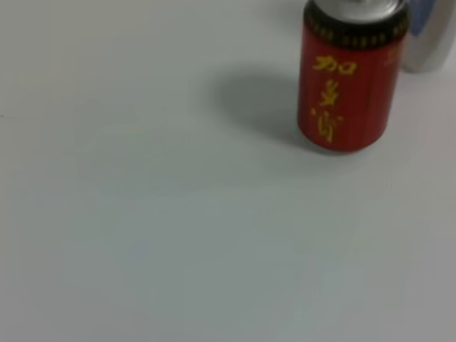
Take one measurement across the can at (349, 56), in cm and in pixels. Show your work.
Real size: about 6.0 cm
Edges: (302, 54), (399, 60)
Size in the image = sqrt((399 - 302)^2 + (60 - 54)^2) = 97 px
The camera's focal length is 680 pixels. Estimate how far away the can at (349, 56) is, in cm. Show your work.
Depth = focal length * real size / size in the image = 680 * 6.0 / 97 = 42.1 cm
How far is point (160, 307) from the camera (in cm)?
40.9
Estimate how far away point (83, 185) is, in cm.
47.3
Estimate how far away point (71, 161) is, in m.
0.487
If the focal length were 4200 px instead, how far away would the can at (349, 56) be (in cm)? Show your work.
Depth = focal length * real size / size in the image = 4200 * 6.0 / 97 = 259.8 cm
